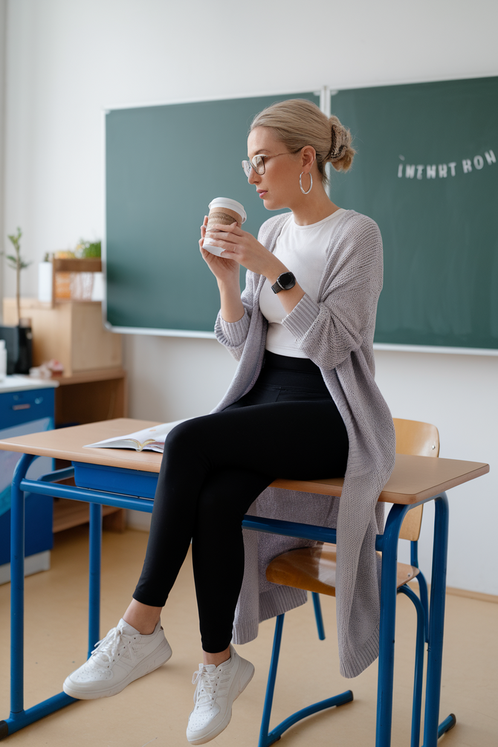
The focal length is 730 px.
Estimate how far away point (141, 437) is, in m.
1.713
